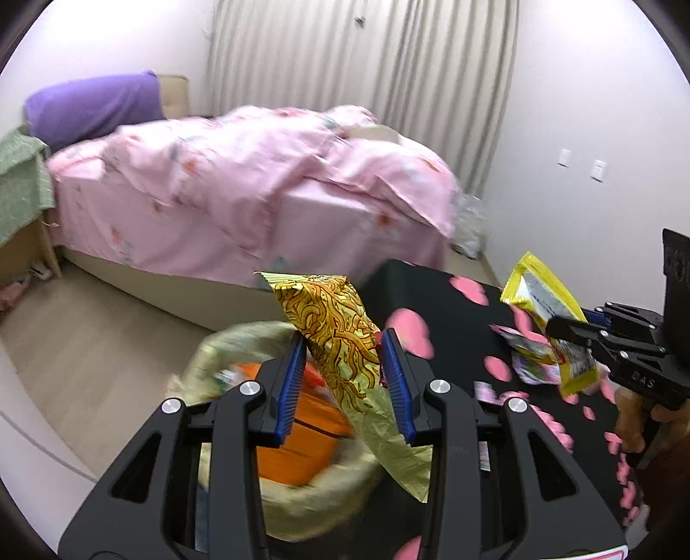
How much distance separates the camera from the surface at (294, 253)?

The range from the camera to the surface at (294, 253) is 0.604 meters.

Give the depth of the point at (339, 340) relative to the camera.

Relative to the camera, the point at (339, 340) sits at a depth of 0.106 meters.

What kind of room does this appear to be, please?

A bedroom

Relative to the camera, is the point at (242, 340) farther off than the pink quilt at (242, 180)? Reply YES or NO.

NO.

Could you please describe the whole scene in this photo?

A black gripper with blue pads holds a shiny gold and yellow-green wrapper over a pale bin or bag with something orange inside. To the right, more wrappers lie on a black surface with pink spots, and another gripper holds a yellow packet. A bed with pink bedding and a purple item stands in the background, in front of pale curtains.

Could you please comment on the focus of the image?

The gripper and the wrapper it holds look fairly sharp, while the background is softer and slightly blurry.

